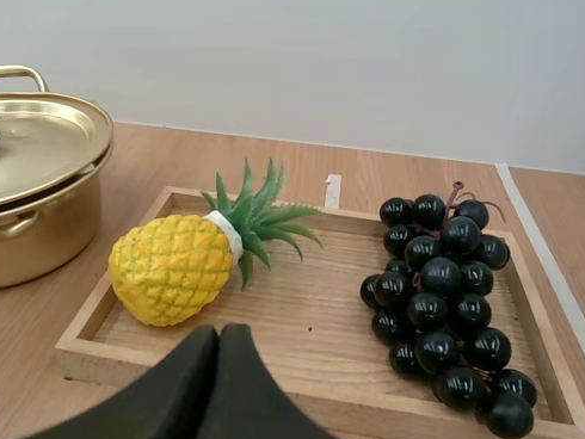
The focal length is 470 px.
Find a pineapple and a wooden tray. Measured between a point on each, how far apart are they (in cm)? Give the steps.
Pineapple: at (171, 264), depth ≈ 23.4 cm
Wooden tray: at (307, 314), depth ≈ 28.0 cm
Gap across the image ≈ 8.0 cm
Depth gap = 28.0 - 23.4 = 4.6 cm
Straight-line distance = √(gap across the image² + depth gap²) = √(8.0² + 4.6²) = 9.2 cm
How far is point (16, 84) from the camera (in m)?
0.500
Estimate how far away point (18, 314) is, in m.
0.282
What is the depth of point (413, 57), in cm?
41.7
